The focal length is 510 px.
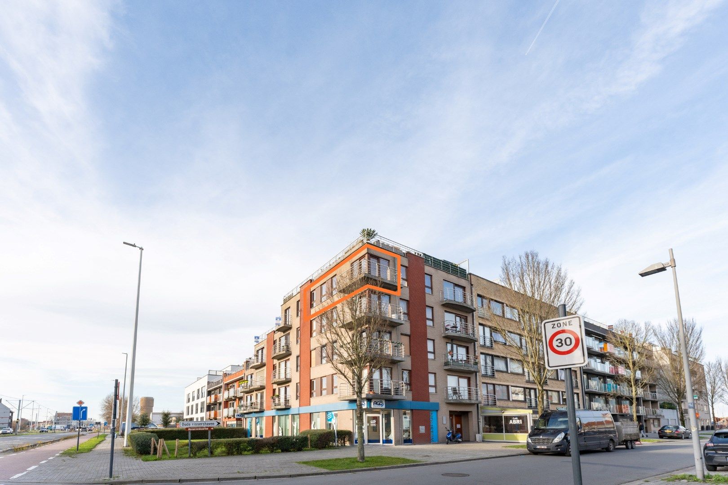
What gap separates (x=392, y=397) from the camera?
32938 mm

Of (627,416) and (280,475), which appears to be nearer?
(280,475)

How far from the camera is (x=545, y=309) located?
103 feet

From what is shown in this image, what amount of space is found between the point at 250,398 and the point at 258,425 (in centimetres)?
614

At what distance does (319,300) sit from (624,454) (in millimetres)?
24502

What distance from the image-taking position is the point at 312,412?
39.8 metres

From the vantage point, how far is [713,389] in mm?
71625

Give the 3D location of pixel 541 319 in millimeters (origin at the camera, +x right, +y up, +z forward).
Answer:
(10591, -4631, 30703)

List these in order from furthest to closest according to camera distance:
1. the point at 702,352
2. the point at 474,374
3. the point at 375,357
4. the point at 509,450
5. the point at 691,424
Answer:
the point at 702,352 → the point at 474,374 → the point at 509,450 → the point at 375,357 → the point at 691,424

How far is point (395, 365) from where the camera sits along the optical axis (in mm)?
34406

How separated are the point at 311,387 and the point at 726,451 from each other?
95.8 ft

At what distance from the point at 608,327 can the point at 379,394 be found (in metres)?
45.5

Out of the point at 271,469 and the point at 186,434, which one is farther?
the point at 186,434

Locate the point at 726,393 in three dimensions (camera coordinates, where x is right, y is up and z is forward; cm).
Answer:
(5176, -2151, 7331)

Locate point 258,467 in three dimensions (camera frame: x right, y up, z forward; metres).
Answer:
(-3.88, -8.28, 18.92)

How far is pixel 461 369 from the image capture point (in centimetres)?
3900

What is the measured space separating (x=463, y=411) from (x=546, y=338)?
117 feet

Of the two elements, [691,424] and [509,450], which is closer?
[691,424]

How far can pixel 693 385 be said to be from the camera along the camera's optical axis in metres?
64.5

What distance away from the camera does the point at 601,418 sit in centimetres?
2564

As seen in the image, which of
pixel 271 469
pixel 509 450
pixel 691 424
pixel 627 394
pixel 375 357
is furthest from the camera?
pixel 627 394

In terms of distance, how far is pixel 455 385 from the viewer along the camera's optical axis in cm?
3897

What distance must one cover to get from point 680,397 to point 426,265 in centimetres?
3817
